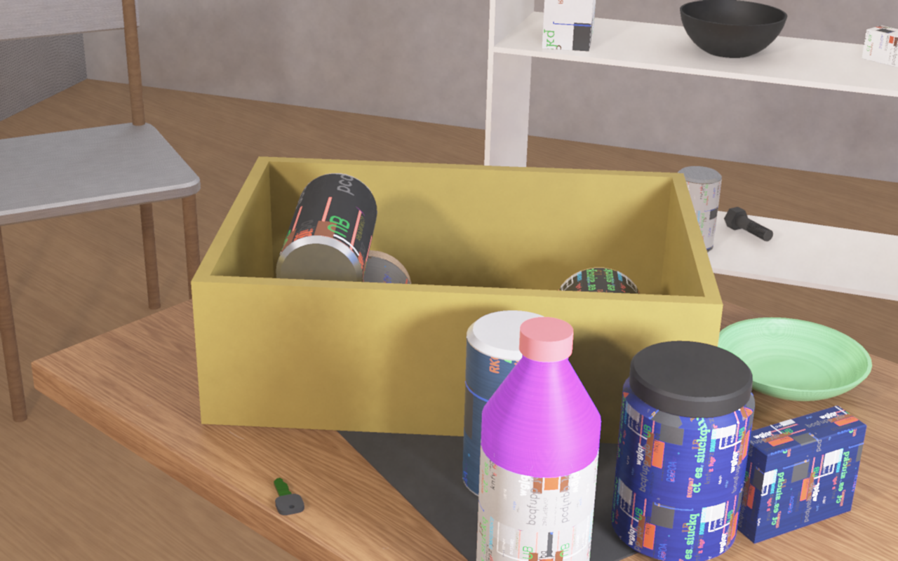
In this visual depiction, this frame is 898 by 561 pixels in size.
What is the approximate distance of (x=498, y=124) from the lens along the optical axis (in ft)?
6.54

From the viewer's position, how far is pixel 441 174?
1154mm

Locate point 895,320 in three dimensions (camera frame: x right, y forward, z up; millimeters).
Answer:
(1074, 3122, -97)

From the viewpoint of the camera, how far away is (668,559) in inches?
32.94

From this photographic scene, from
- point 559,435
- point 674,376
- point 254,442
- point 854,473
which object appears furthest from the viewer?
point 254,442

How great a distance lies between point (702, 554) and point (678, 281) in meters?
0.30

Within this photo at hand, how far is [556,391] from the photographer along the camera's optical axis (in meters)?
0.73

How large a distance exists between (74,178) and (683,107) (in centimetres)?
212.2

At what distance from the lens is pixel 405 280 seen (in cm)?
108.1

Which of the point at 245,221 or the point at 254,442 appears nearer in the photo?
the point at 254,442

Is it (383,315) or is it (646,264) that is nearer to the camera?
(383,315)

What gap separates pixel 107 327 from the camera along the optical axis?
3.00 metres

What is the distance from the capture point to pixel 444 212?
1169mm

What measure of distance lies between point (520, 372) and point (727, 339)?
15.87 inches

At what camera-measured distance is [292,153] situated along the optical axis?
4.08m

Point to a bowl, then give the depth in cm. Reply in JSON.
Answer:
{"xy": [797, 357], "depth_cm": 109.4}

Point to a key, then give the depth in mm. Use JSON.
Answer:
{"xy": [287, 499], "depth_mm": 897}

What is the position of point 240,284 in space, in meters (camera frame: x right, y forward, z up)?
(-0.149, 0.933, -0.003)

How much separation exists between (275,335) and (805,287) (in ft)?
8.35
